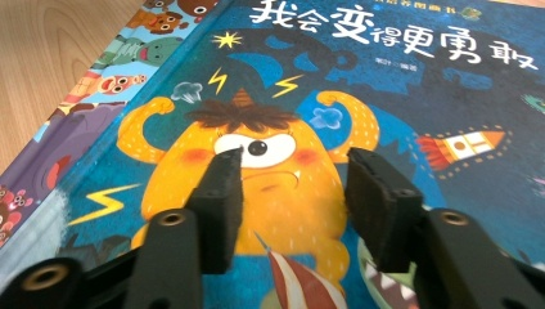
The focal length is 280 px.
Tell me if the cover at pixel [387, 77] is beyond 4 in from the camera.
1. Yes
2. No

1

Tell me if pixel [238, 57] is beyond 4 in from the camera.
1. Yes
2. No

1

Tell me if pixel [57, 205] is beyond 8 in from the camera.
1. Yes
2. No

2

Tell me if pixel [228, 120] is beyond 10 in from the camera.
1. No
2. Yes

1

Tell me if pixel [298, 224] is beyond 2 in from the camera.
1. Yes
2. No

1

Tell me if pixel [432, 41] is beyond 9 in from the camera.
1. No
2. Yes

1

